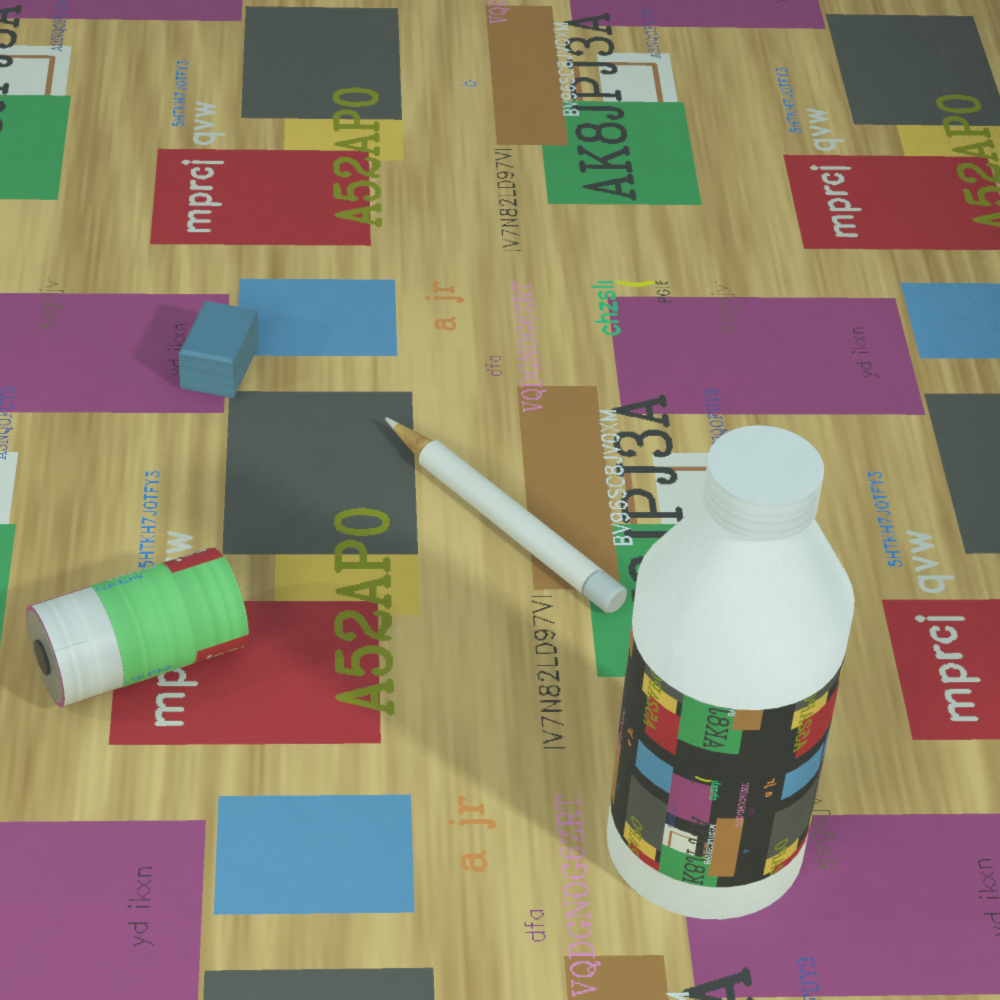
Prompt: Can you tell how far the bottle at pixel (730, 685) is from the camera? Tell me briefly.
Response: Maybe 666mm.

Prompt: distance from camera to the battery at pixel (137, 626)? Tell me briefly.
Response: Depth: 769mm.

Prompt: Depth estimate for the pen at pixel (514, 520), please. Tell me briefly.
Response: Estimated at 839mm.

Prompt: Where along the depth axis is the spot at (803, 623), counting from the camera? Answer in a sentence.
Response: It's about 662mm away.

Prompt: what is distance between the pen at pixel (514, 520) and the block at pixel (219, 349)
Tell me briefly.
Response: Approximately 126mm.

